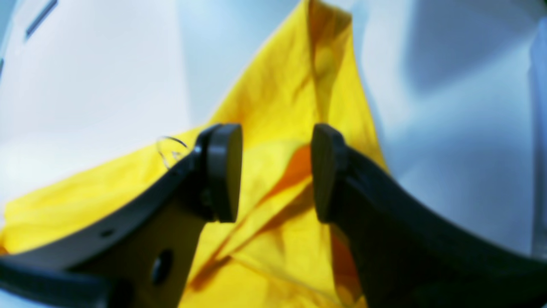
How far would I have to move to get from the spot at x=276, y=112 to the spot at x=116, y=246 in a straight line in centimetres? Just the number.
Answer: 18.2
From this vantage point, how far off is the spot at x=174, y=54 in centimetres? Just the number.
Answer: 29.0
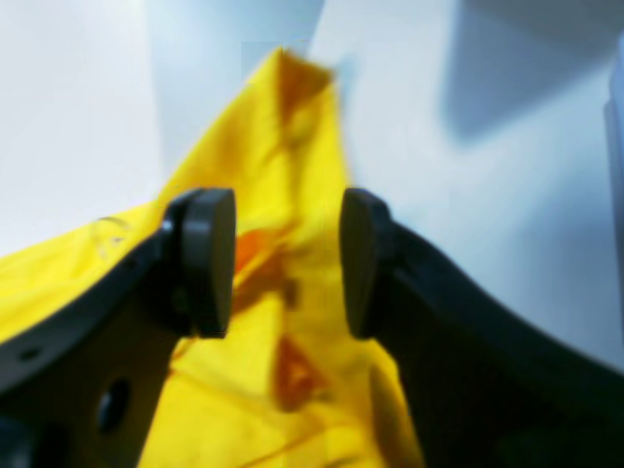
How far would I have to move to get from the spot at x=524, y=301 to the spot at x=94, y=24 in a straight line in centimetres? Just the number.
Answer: 45.8
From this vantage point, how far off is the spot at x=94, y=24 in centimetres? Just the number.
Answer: 35.9
